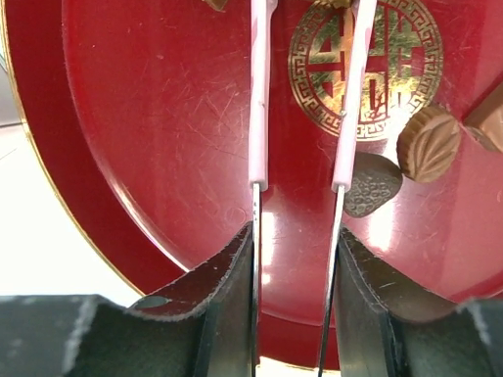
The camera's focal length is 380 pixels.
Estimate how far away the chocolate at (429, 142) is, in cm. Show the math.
True size ~ 3.2 cm
Edges: (407, 176), (449, 113)
Size in the image = sqrt((449 - 407)**2 + (176 - 113)**2) = 76 px
Distance from the camera = focal length * true size / size in the image = 380 * 3.2 / 76 = 16.0 cm
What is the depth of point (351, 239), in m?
0.12
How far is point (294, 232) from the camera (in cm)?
19.8
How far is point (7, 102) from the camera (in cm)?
17.2
